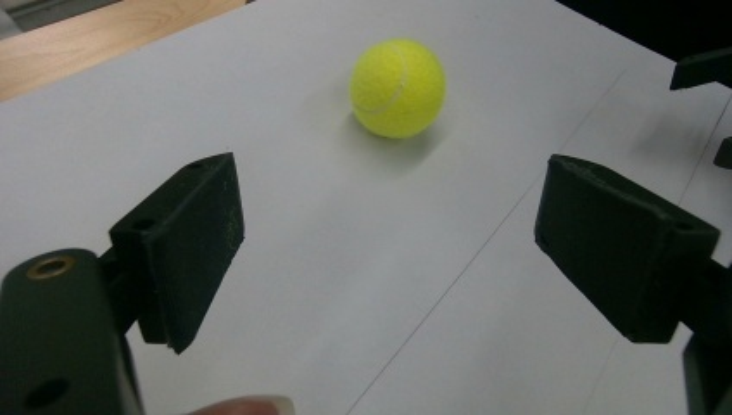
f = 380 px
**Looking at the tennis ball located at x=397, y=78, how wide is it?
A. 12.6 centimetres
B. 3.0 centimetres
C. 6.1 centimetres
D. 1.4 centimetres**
C. 6.1 centimetres

